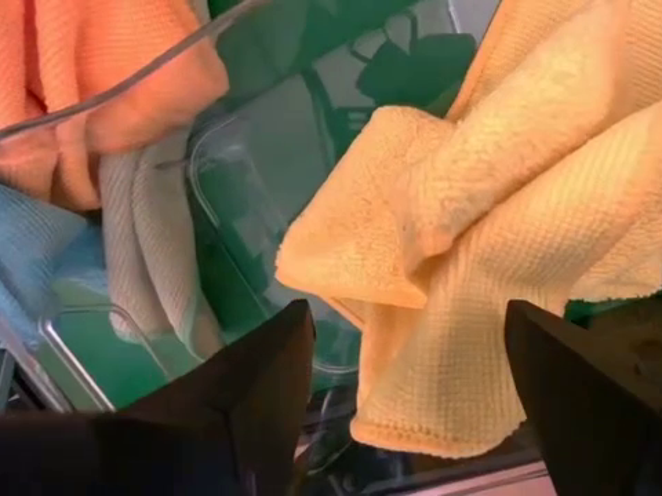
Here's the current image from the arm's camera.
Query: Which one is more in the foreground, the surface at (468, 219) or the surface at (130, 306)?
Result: the surface at (468, 219)
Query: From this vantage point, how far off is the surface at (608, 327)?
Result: 191 mm
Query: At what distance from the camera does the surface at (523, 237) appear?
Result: 112 mm
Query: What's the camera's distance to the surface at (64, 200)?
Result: 192 mm
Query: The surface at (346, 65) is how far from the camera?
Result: 194 mm
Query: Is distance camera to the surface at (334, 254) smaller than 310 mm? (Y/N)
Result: Y
